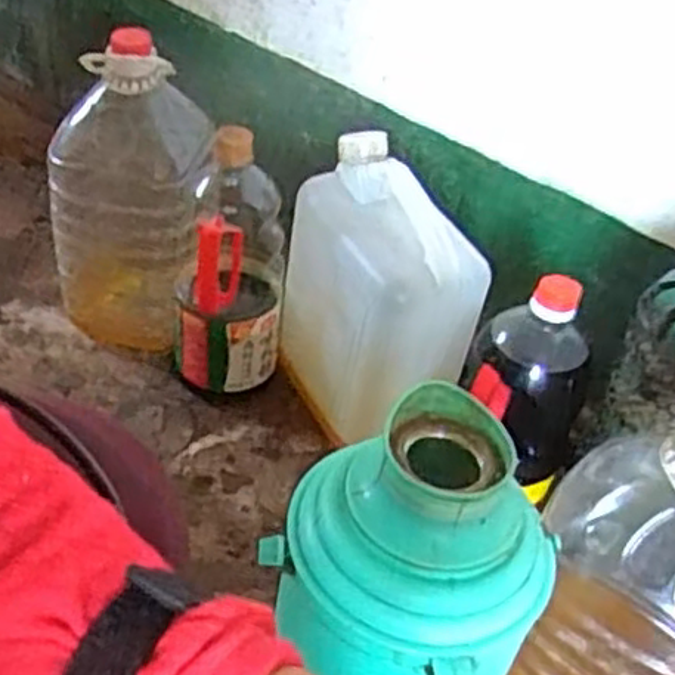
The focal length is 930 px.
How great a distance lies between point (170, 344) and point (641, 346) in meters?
0.50

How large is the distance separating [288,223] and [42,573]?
2.362ft

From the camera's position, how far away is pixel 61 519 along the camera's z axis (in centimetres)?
26.1

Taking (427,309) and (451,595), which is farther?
(427,309)

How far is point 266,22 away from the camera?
107.6 centimetres

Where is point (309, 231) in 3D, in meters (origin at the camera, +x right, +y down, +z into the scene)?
(-0.028, -0.100, 0.895)

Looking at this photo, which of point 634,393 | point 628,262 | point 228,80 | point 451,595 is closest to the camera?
point 451,595

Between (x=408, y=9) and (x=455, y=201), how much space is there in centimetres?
20.2

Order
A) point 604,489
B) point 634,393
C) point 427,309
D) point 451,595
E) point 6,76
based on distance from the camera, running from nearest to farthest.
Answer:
point 451,595 → point 604,489 → point 634,393 → point 427,309 → point 6,76

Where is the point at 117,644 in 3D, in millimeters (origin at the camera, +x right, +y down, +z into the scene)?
(-58, 81, 234)

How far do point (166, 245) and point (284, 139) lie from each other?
279mm

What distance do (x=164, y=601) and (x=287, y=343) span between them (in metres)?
0.71

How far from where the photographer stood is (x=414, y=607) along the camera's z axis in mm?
486

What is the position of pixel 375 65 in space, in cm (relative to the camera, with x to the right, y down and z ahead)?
(3.9, -29.1, 103.4)

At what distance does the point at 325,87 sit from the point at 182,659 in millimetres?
927

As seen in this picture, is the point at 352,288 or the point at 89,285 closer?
the point at 352,288

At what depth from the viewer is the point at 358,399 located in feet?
3.12

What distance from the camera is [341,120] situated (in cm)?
108.8

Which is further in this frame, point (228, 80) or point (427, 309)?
point (228, 80)

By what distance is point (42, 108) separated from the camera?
1435mm

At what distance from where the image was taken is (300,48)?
3.505 ft

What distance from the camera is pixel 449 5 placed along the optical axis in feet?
3.26

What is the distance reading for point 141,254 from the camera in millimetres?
956
